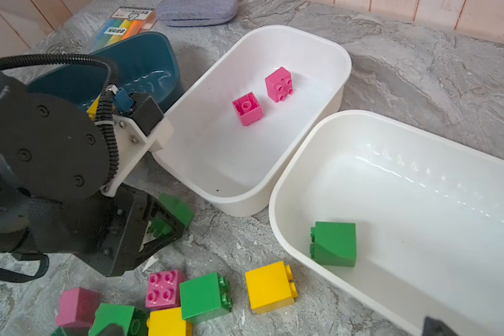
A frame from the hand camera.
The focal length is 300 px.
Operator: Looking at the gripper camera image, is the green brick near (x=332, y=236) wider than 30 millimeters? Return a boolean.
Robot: True
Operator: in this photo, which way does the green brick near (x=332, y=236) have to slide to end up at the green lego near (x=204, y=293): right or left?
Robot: left
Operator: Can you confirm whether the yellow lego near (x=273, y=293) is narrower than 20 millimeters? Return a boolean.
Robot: False
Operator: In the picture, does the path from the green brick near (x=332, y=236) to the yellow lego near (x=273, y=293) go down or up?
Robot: down
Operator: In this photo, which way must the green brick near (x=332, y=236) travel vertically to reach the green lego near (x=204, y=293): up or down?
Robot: down
